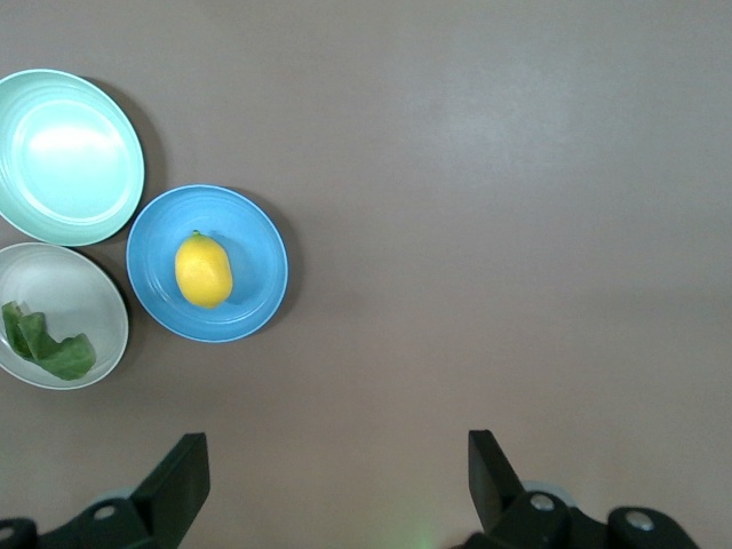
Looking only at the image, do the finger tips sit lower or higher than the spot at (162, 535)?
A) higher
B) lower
A)

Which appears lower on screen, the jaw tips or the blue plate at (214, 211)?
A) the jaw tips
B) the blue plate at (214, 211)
A)

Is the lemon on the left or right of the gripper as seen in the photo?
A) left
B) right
A)

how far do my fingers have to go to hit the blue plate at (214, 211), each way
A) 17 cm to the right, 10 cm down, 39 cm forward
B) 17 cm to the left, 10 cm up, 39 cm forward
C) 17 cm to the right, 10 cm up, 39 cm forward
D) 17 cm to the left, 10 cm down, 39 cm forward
B)

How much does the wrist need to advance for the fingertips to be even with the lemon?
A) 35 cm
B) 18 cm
A)

